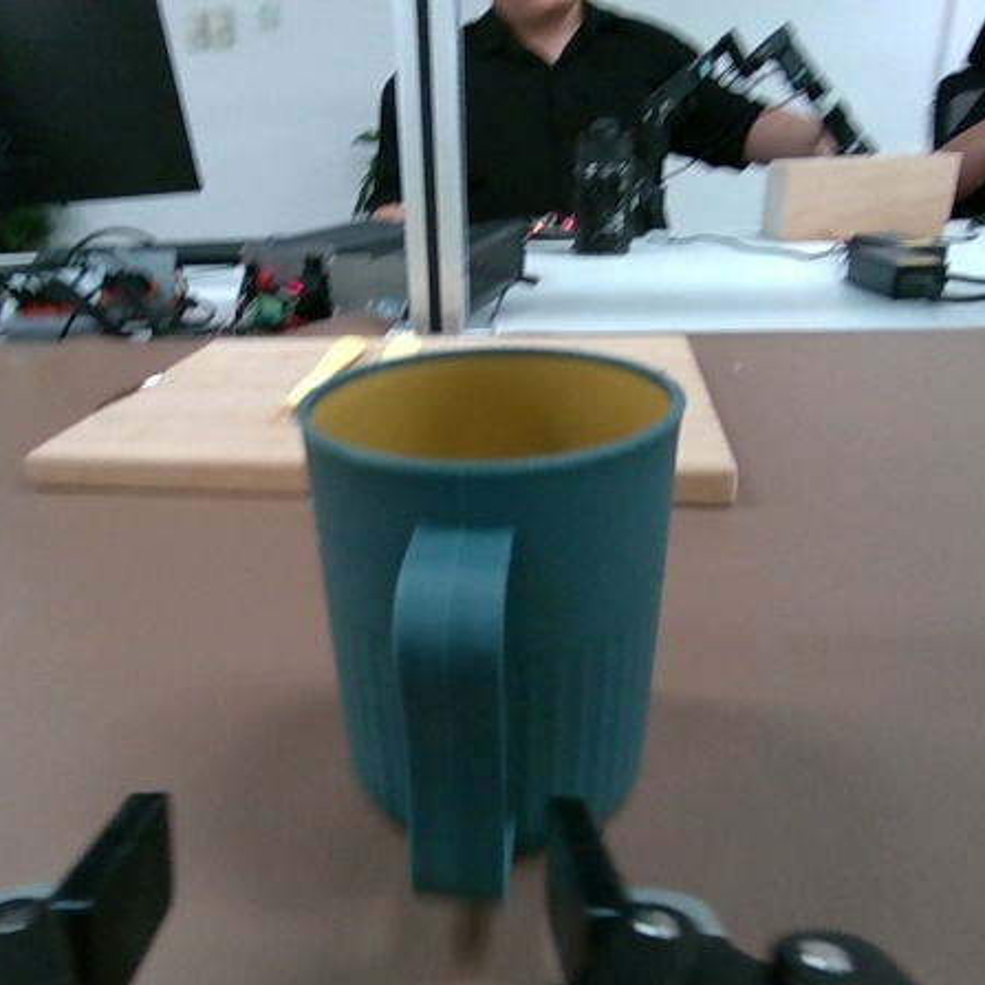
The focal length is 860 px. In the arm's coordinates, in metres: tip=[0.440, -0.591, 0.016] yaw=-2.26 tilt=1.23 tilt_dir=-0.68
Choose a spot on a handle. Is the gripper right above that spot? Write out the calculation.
Handle: at (450, 596)
Spot straight below the gripper: (365, 942)
Error right in the image ≈ 0.020 m
Error up in the image ≈ 0.001 m
Image right, in the arm's axes = (cos(yaw), sin(yaw)) = (cos(-2.26), sin(-2.26)) = (-0.636, -0.772)
Image up, in the arm's axes = (-sin(yaw), cos(yaw)) = (0.772, -0.636)
Move = error right × image right + error up × image up = 0.020 × (-0.636, -0.772) + 0.001 × (0.772, -0.636) = (-0.012, -0.016) m
New position = tip + move = (0.440, -0.591) + (-0.012, -0.016) = (0.428, -0.607) m
Length of the move = √((-0.012)² + (-0.016)²) = 0.02000 m
Lined up (within 0.02 m)? 0.02000 ≥ 0.02, so no
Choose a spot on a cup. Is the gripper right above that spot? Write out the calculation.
Cup: at (494, 483)
Spot straight below the gripper: (365, 942)
Error right in the image ≈ 0.028 m
Error up in the image ≈ 0.014 m
Image right, in the arm's axes = (cos(yaw), sin(yaw)) = (cos(-2.26), sin(-2.26)) = (-0.636, -0.772)
Image up, in the arm's axes = (-sin(yaw), cos(yaw)) = (0.772, -0.636)
Move = error right × image right + error up × image up = 0.028 × (-0.636, -0.772) + 0.014 × (0.772, -0.636) = (-0.007, -0.031) m
New position = tip + move = (0.440, -0.591) + (-0.007, -0.031) = (0.433, -0.622) m
Length of the move = √((-0.007)² + (-0.031)²) = 0.032 m
Lined up (within 0.02 m)? 0.032 ≥ 0.02, so no
